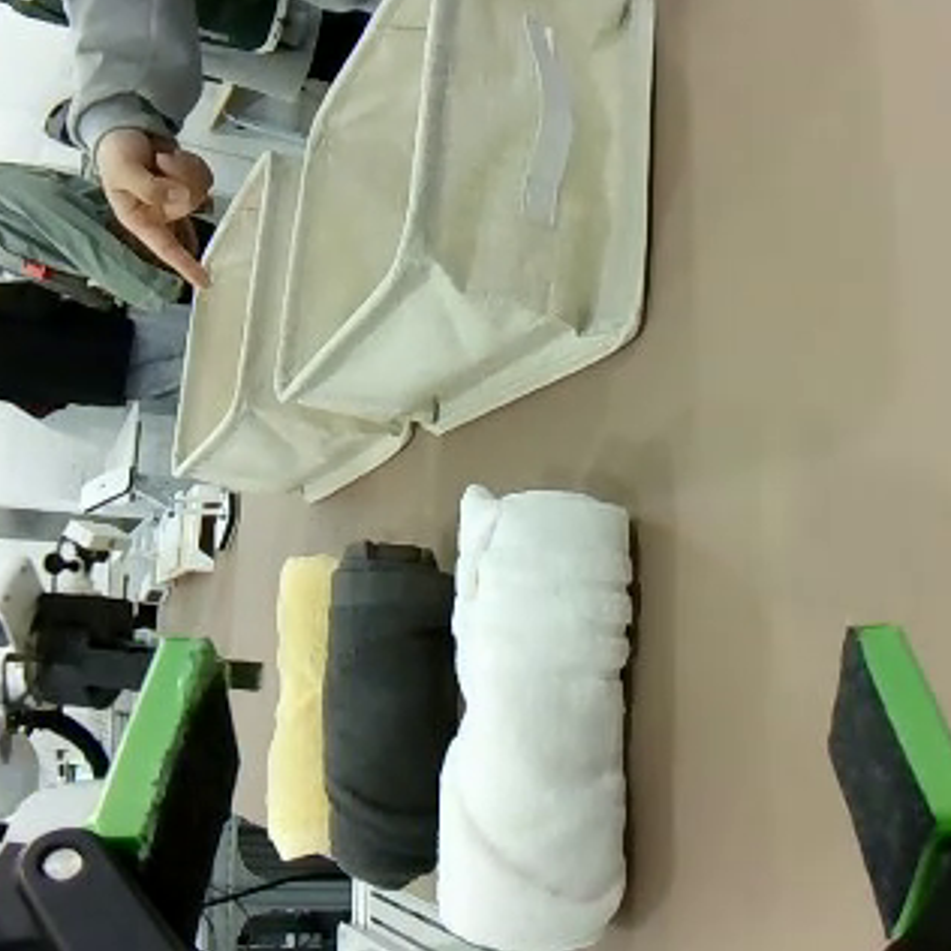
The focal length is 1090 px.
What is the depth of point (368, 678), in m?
0.63
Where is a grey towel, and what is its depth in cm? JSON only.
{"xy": [392, 672], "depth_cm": 63.2}
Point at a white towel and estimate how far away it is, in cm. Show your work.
Location: (534, 768)
Edges: (466, 719), (622, 726)
Apparent span = sqrt((622 - 466)^2 + (726 - 719)^2) = 156 px
Physical span ≈ 7.1 cm
Depth = focal length * physical span / apparent span = 1090 * 7.1 / 156 = 49.6 cm
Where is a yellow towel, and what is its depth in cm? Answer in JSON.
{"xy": [299, 808], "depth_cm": 73.9}
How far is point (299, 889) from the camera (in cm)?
198.6
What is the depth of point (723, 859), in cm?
42.1
